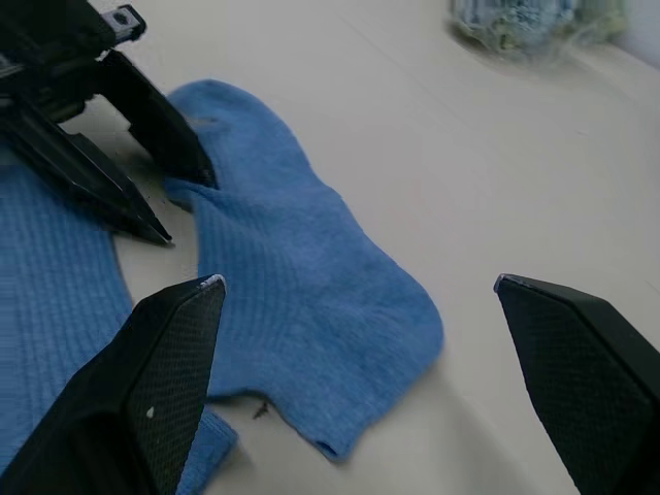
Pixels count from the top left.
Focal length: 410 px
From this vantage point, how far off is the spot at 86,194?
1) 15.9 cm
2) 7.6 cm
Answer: 1
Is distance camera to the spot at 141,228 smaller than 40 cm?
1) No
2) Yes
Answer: 2
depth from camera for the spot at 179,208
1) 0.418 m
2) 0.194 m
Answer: 2
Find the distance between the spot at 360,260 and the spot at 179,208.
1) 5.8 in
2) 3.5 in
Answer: 2
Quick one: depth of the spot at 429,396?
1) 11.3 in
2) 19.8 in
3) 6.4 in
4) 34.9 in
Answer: 3
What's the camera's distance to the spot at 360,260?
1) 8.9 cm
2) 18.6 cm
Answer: 2
